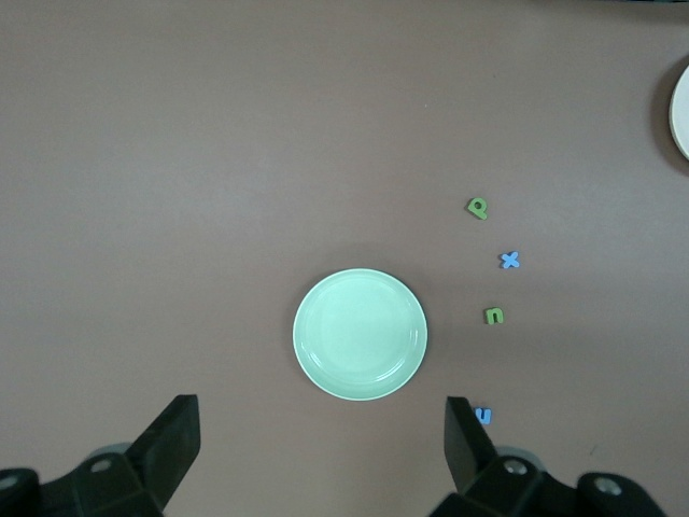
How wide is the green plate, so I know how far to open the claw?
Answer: Approximately 20.1 cm.
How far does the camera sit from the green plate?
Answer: Approximately 64.2 cm.
